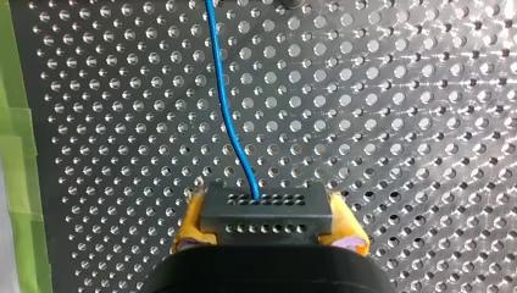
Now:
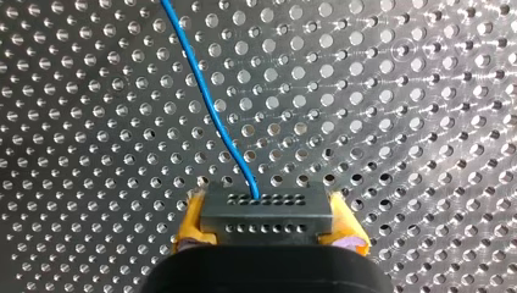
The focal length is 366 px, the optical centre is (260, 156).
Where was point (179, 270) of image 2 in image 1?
on the gripper
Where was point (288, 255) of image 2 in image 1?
on the gripper
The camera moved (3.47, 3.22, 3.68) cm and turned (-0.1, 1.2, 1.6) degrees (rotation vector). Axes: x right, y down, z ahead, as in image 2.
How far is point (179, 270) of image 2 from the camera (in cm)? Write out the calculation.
In image 1: it moves with the camera, so can't triangulate
Depth by eye ≈ 8.6 cm
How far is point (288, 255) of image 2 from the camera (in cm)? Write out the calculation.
In image 1: it moves with the camera, so can't triangulate
Depth by eye ≈ 8.9 cm
